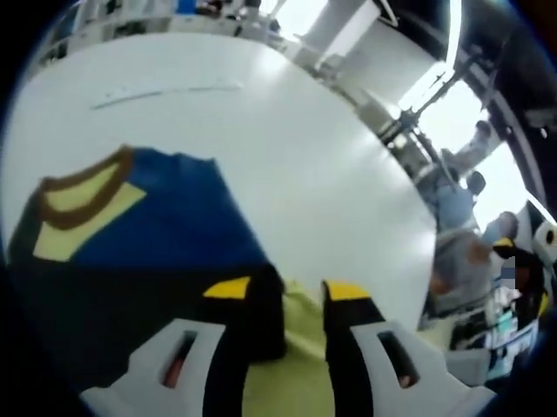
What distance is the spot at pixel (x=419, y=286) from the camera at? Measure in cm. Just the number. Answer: 26.2
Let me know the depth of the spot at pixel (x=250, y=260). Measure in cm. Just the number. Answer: 15.1
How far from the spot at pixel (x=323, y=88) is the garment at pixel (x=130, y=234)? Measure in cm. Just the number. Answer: 73.7
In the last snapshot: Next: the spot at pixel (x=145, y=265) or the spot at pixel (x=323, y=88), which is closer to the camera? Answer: spot at pixel (x=145, y=265)
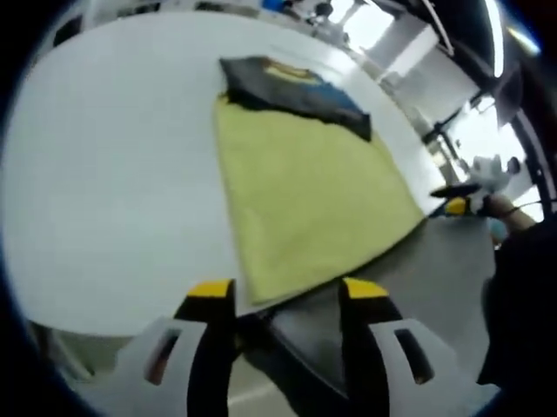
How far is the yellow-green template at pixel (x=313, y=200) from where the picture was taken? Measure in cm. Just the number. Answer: 20.4
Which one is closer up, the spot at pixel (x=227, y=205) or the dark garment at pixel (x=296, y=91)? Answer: spot at pixel (x=227, y=205)
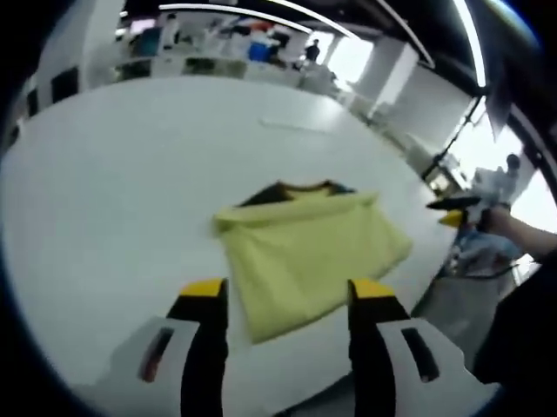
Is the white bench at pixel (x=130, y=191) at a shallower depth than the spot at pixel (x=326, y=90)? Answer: Yes.
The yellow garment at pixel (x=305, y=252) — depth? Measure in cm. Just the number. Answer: 26.6
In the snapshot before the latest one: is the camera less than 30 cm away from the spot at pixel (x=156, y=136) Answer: Yes.
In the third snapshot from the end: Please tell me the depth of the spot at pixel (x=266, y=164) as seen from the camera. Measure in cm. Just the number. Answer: 23.2
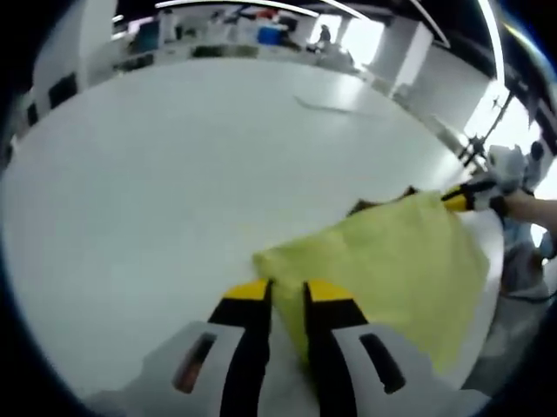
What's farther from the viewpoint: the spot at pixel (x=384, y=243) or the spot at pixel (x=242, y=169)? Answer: spot at pixel (x=242, y=169)
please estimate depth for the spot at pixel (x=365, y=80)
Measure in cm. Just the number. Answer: 208.9
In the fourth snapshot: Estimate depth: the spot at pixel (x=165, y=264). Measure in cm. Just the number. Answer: 11.3
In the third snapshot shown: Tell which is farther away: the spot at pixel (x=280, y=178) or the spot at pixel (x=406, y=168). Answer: spot at pixel (x=406, y=168)
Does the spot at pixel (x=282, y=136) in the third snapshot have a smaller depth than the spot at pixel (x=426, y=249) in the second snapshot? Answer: No.
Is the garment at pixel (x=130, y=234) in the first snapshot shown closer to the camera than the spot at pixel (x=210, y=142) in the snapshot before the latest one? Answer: Yes.
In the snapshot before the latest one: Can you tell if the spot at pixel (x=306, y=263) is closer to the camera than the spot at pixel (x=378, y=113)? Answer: Yes.
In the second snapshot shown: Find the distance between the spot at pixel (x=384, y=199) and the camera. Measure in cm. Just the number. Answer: 27.4
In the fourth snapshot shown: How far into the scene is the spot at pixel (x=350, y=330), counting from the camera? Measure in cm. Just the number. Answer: 6.0
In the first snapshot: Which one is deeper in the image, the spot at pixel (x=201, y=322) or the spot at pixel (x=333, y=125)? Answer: spot at pixel (x=333, y=125)
